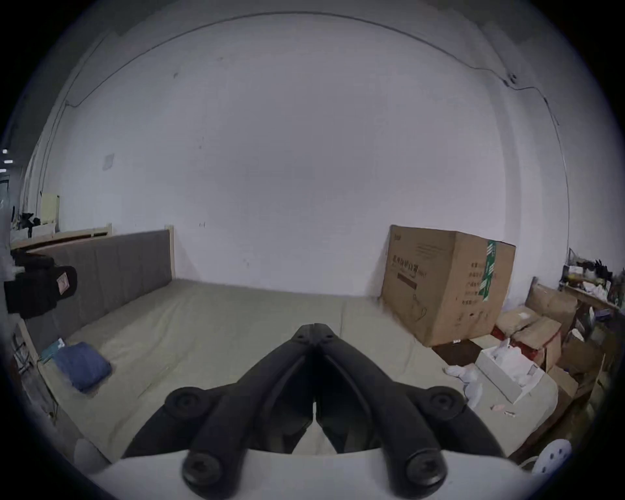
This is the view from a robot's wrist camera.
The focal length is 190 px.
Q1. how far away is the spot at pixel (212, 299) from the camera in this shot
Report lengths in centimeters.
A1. ~89 centimeters

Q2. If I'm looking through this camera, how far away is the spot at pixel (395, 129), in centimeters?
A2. ~101 centimeters

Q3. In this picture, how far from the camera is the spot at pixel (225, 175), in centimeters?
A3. ~105 centimeters

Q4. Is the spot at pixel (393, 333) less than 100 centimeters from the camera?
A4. yes

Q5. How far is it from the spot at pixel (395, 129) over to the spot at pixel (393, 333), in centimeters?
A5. ~125 centimeters

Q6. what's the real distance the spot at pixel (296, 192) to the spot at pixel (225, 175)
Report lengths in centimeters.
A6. ~49 centimeters

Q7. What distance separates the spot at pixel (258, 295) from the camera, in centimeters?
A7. ~106 centimeters

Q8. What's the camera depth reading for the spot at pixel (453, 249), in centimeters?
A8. ~56 centimeters

